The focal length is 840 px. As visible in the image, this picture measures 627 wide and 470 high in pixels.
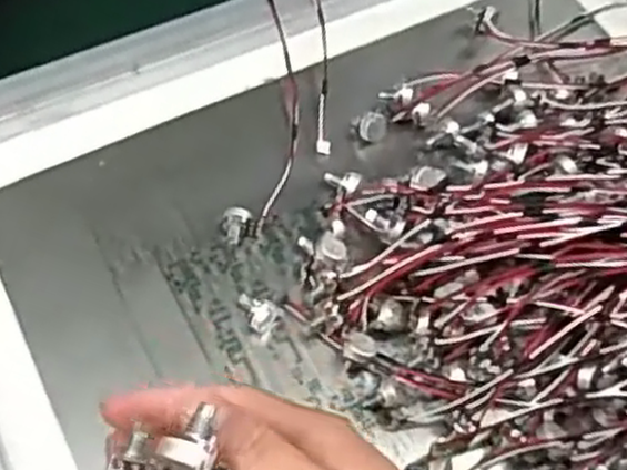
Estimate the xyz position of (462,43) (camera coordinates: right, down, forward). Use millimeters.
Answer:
(98, -126, 554)

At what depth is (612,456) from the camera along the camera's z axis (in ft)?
1.308

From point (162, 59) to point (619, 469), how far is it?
1.087 ft

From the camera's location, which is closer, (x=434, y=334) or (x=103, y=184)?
(x=434, y=334)

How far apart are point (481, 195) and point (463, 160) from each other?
2.21 inches

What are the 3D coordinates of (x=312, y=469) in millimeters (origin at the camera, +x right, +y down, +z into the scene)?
(0, 70, 252)

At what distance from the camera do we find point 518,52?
514 millimetres

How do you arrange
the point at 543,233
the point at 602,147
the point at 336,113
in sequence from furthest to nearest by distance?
the point at 336,113, the point at 602,147, the point at 543,233

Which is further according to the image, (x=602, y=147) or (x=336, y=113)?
(x=336, y=113)

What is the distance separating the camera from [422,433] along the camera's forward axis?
420mm

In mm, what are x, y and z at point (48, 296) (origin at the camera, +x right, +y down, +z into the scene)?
(-140, 32, 443)

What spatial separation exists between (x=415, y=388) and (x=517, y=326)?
0.060 m

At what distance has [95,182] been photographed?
1.568 feet

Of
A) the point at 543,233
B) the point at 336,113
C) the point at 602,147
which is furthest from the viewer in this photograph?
the point at 336,113

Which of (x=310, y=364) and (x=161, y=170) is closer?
(x=310, y=364)

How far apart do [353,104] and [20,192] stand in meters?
0.204

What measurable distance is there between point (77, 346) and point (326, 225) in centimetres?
14.4

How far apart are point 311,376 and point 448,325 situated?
73mm

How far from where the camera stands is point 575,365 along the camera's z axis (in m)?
0.404

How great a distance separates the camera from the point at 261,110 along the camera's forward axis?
0.515m

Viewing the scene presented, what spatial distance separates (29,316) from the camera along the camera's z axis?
43.7 centimetres

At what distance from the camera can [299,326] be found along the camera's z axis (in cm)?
43.9

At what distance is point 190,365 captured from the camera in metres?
0.427
